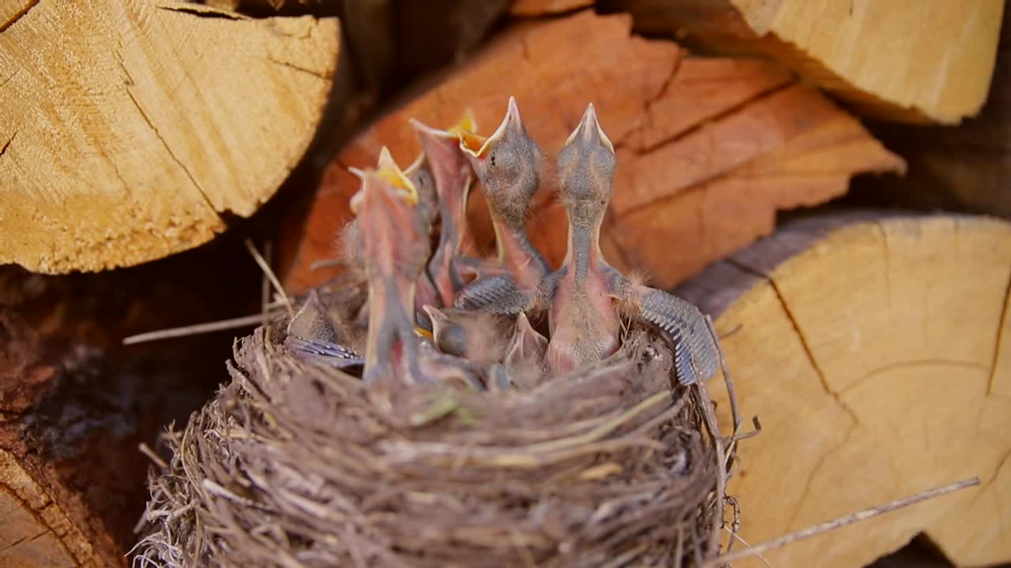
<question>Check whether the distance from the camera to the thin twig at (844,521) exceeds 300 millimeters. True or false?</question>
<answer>false</answer>
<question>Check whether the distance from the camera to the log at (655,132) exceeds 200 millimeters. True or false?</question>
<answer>true</answer>
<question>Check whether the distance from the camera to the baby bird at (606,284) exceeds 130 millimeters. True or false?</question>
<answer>true</answer>
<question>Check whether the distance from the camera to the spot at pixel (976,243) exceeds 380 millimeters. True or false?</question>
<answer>false</answer>
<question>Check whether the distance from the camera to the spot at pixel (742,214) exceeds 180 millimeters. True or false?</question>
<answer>true</answer>
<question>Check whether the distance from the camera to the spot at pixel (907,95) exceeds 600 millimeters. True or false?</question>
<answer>false</answer>
